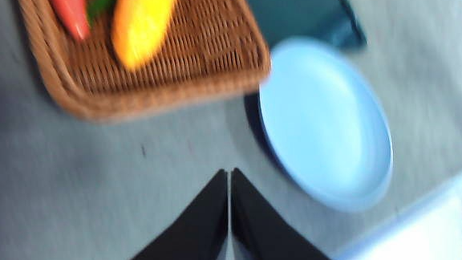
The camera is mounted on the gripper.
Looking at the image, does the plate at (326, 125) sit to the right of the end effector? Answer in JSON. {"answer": true}
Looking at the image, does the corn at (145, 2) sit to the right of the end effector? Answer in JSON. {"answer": false}
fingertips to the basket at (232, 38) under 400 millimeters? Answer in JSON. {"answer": true}
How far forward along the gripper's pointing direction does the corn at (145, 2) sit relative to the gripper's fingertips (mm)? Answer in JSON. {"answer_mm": 208}
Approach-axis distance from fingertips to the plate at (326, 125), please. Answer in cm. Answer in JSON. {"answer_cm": 30}
